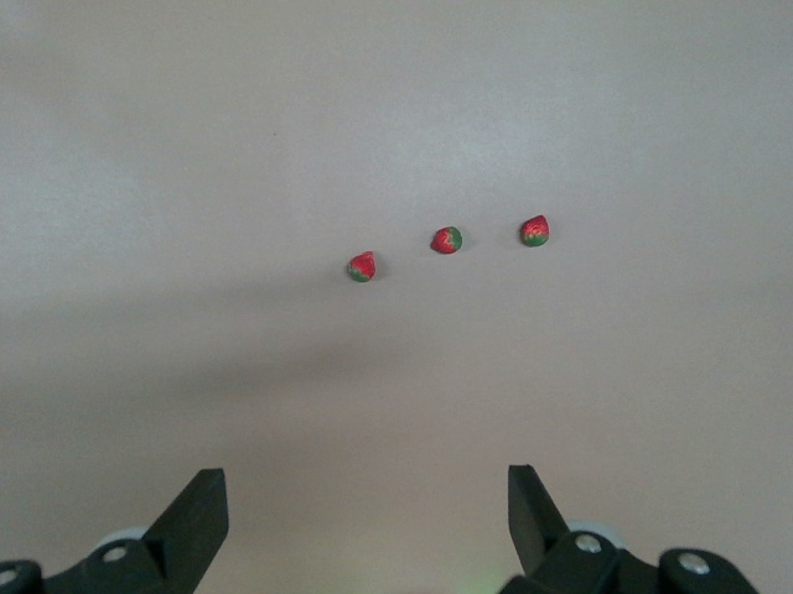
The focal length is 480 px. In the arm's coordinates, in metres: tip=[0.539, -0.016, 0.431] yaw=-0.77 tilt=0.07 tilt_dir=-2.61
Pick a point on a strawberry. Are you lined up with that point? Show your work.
Strawberry: pixel (362, 265)
Going straight down, the gripper lands at: (393, 283)
Gap right in the picture ≈ -0.036 m
Gap up in the picture ≈ 0.026 m
Picture right, in the arm's axes = (cos(yaw), sin(yaw)) = (cos(-0.77), sin(-0.77)) = (0.718, -0.696)
Picture up, in the arm's axes = (-sin(yaw), cos(yaw)) = (0.696, 0.718)
Move = gap right × picture right + gap up × picture up = -0.036 × (0.718, -0.696) + 0.026 × (0.696, 0.718) = (-0.008, 0.044) m
New position = tip + move = (0.539, -0.016) + (-0.008, 0.044) = (0.531, 0.028) m
Length of the move = √((-0.008)² + 0.044²) = 0.045 m
Lined up (within 0.02 m)? 0.045 ≥ 0.02, so no
